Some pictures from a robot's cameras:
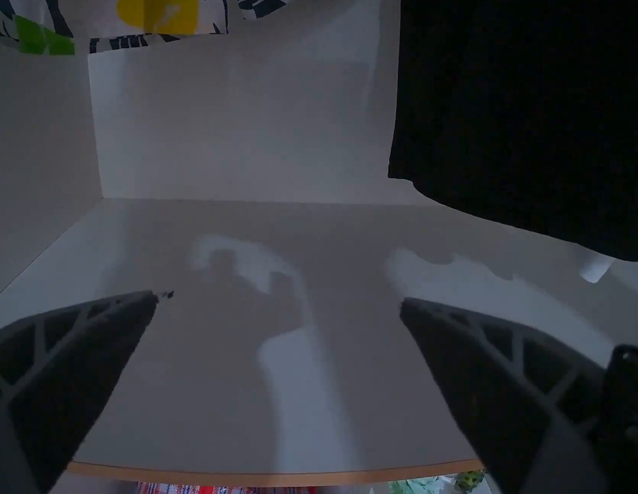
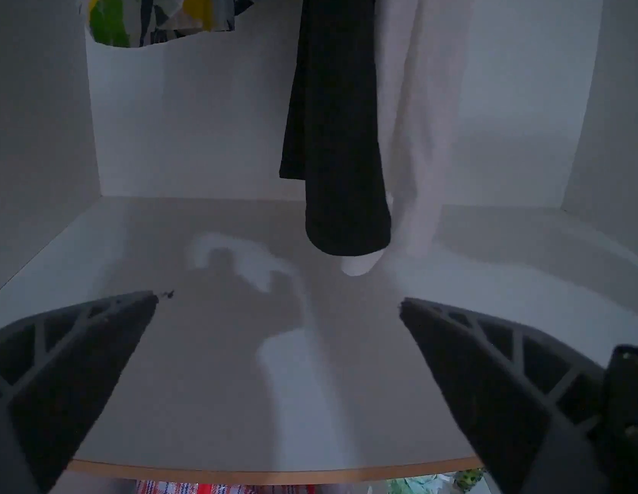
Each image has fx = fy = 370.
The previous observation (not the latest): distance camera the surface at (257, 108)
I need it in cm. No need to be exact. 65cm.
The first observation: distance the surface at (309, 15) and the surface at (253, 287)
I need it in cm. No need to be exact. Roughly 47cm.
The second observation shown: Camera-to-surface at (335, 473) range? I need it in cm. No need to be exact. 29cm or so.
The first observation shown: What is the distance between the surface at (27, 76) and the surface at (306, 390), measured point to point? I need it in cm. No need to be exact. Straight line: 55cm.
